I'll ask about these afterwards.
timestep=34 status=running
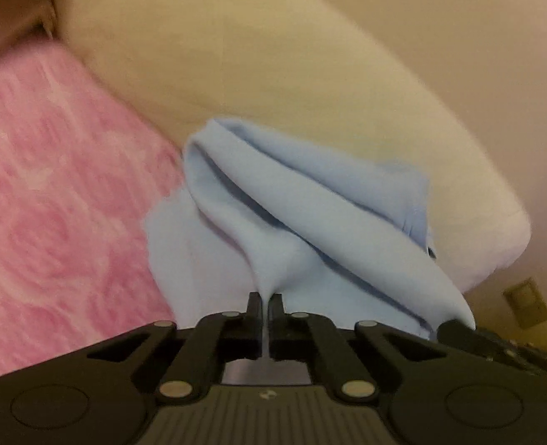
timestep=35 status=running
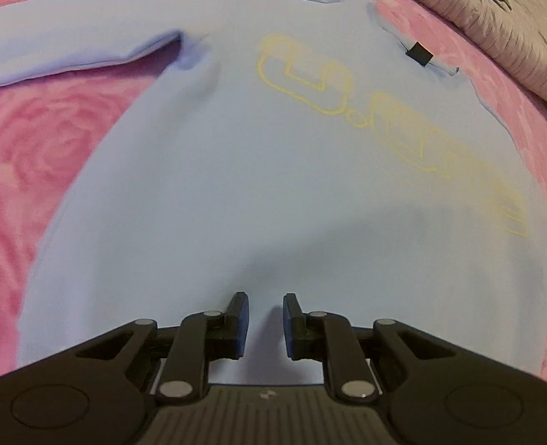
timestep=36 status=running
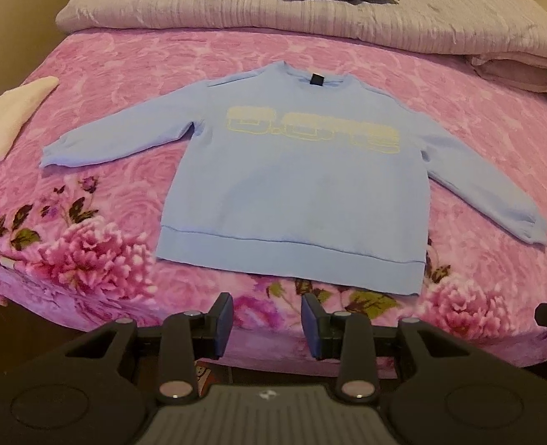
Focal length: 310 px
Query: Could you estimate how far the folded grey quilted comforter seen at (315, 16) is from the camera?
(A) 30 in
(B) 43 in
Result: A
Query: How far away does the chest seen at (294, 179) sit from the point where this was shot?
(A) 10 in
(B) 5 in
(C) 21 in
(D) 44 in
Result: C
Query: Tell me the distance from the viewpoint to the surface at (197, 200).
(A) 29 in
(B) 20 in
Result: B
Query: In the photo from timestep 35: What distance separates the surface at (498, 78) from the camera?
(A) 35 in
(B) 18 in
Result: B
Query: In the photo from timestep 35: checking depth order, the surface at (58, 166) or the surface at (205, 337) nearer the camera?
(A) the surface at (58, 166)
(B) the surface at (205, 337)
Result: B
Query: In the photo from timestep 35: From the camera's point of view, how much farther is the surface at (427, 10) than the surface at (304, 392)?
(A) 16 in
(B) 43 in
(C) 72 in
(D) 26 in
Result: A
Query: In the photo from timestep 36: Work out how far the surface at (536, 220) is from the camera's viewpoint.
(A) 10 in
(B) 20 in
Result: B
